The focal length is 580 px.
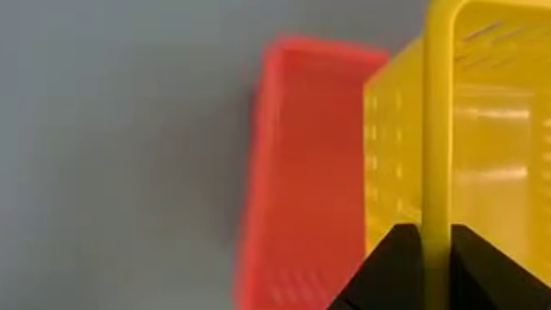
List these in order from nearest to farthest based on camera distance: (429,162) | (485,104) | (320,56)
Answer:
(429,162) → (485,104) → (320,56)

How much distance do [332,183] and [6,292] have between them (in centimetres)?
15.9

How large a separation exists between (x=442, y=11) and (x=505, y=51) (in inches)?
1.75

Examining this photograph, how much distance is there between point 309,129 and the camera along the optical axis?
0.297 meters

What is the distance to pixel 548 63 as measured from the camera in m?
0.139

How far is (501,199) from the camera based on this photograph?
174 millimetres

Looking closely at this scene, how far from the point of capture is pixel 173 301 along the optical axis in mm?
297

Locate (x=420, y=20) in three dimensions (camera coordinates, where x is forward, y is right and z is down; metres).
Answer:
(0.306, 0.079, -0.073)

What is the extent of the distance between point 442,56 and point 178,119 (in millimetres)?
212

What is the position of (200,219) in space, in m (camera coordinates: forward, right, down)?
(0.296, -0.036, 0.032)

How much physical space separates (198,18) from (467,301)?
234mm

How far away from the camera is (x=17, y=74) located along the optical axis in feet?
0.912

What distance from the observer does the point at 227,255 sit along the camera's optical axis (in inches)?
11.78

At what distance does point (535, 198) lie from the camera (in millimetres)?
173

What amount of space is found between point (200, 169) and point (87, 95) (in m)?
0.061

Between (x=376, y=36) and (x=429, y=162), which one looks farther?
(x=376, y=36)

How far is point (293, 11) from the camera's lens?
0.295 m

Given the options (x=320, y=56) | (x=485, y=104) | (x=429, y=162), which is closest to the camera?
(x=429, y=162)

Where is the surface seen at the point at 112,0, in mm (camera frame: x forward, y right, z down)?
(282, -73, -71)

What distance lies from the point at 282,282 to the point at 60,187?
0.112 metres

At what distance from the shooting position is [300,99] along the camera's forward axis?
29.5 centimetres

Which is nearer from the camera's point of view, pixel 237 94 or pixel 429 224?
pixel 429 224

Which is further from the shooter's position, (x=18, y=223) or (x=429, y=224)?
(x=18, y=223)
